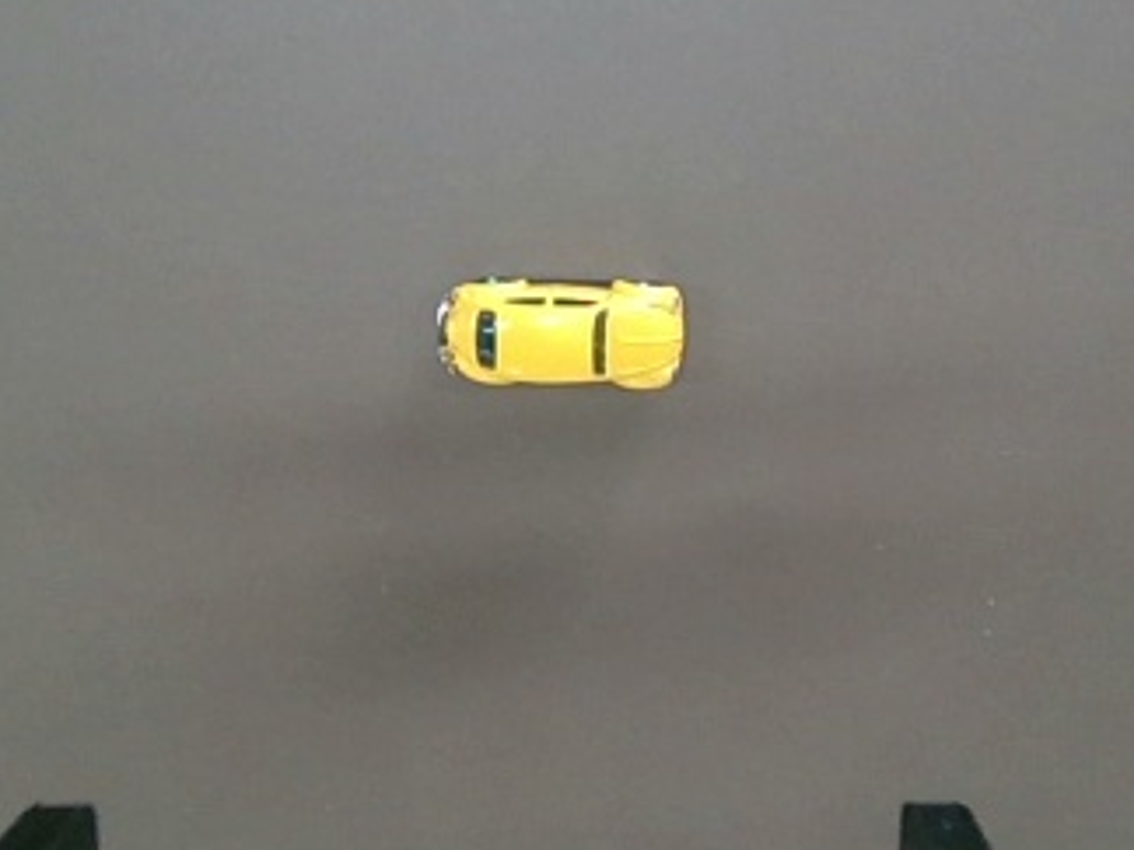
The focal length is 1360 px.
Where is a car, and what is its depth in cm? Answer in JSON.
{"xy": [561, 334], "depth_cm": 59.3}
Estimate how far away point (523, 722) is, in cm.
66.1
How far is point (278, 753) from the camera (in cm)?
66.4
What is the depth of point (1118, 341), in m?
0.625
